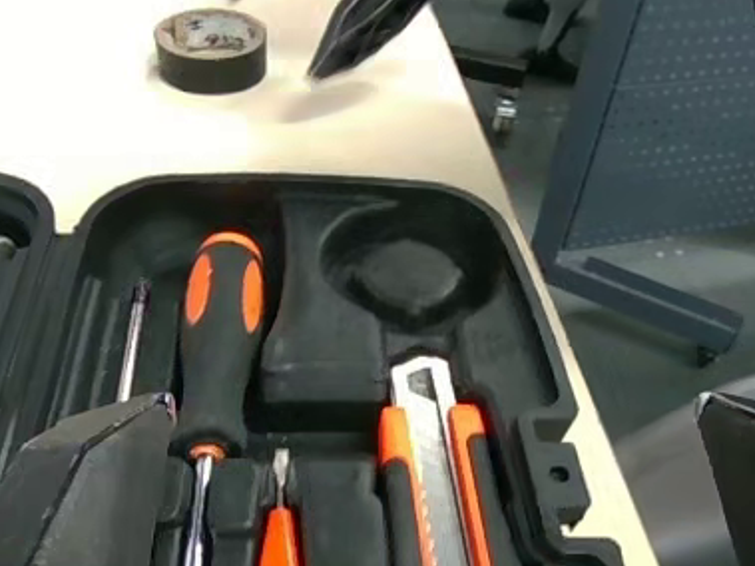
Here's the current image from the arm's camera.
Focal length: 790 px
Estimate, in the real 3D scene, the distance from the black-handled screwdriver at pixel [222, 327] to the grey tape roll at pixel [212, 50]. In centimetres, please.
I'd say 18.3 cm.
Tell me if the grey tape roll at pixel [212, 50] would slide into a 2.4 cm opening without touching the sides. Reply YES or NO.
NO
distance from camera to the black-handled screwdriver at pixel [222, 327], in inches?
Somewhere near 8.8 in.
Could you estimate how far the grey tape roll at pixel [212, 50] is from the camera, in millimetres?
Depth: 349 mm.
